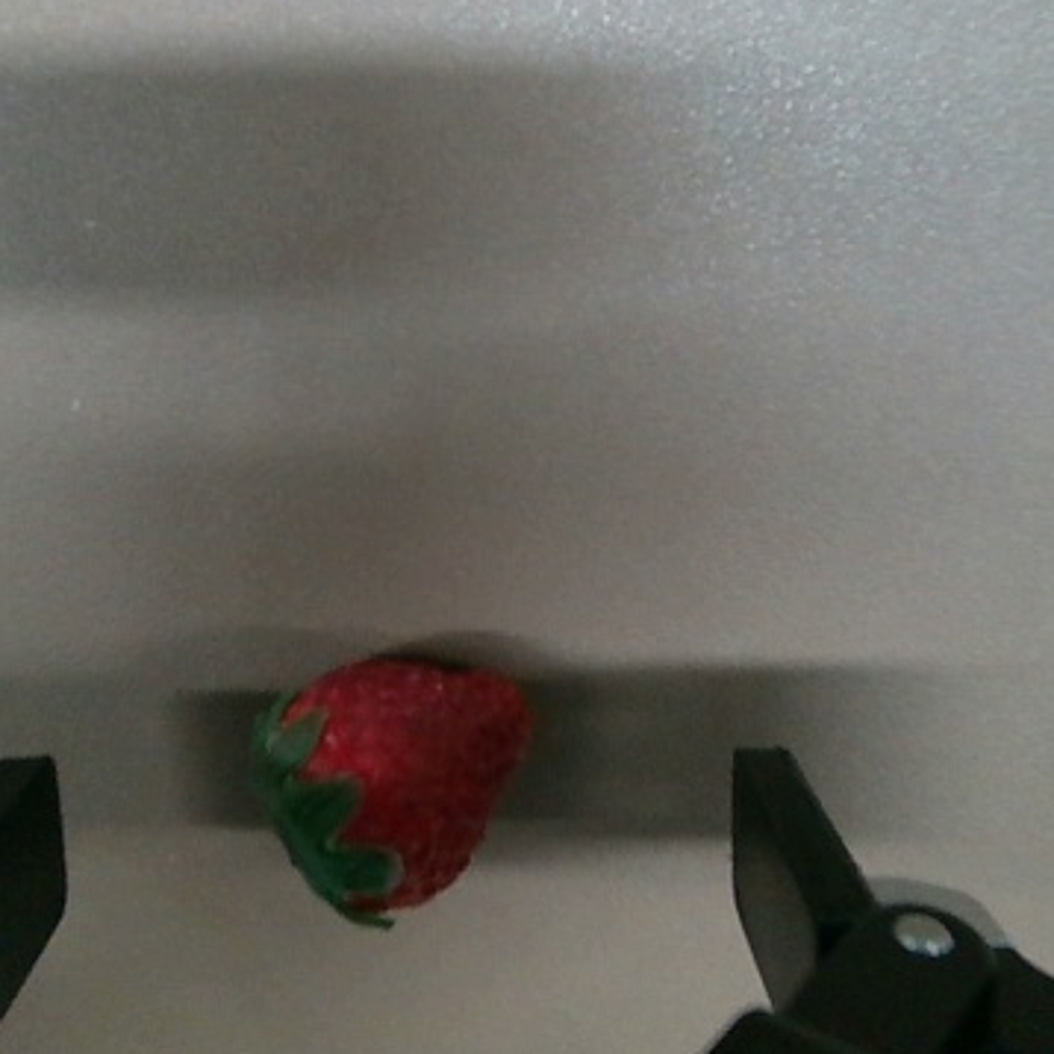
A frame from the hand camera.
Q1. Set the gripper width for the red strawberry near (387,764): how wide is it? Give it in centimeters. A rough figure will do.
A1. About 4 cm.

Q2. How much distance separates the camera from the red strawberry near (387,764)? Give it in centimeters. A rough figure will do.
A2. About 14 cm.

